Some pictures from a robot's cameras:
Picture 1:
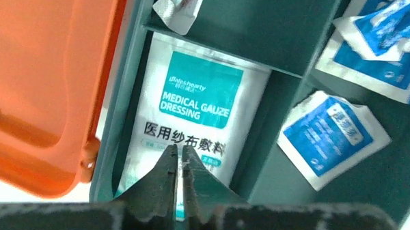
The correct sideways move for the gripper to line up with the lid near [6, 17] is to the left.
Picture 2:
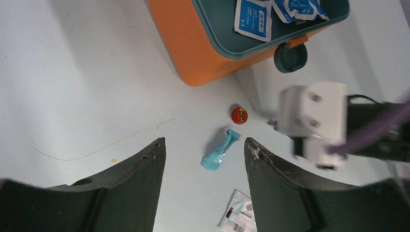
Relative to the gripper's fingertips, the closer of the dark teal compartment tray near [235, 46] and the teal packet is the dark teal compartment tray.
